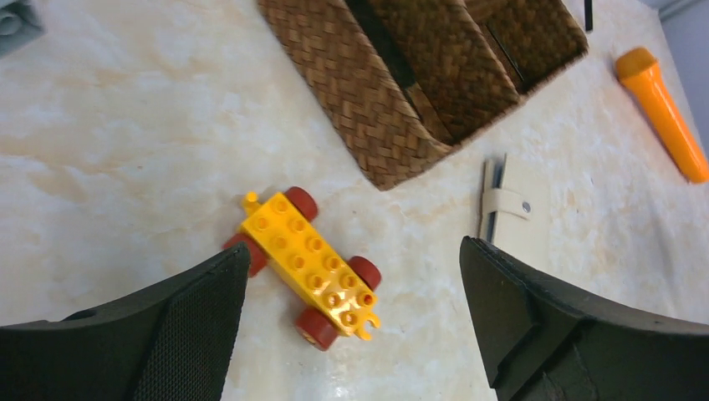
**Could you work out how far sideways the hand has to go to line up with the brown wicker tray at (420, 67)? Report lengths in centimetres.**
right by 5.5 centimetres

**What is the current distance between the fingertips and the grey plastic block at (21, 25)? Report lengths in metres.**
approximately 0.229 metres

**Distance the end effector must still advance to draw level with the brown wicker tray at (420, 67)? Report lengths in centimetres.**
approximately 22.7 centimetres

